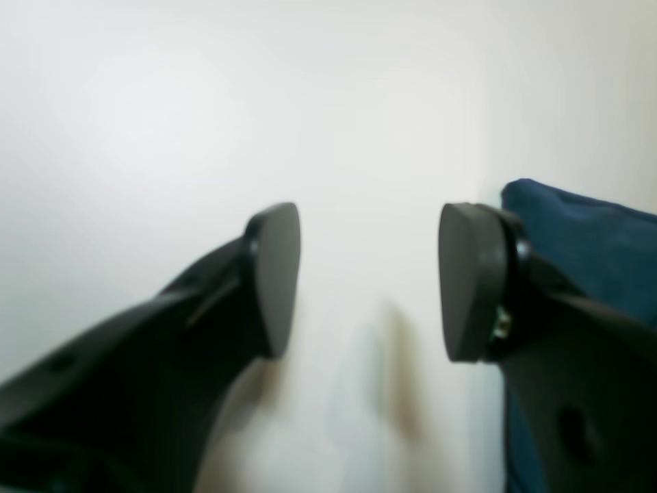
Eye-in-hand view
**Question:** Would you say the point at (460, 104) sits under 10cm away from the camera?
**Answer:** no

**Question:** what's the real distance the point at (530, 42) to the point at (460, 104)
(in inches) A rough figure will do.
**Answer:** 3in

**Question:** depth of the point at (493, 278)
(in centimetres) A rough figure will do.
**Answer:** 7cm

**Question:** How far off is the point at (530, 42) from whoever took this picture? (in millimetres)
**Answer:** 225mm

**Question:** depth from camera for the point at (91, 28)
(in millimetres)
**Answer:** 143mm

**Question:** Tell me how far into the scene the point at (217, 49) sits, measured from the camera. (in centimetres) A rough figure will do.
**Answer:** 16cm

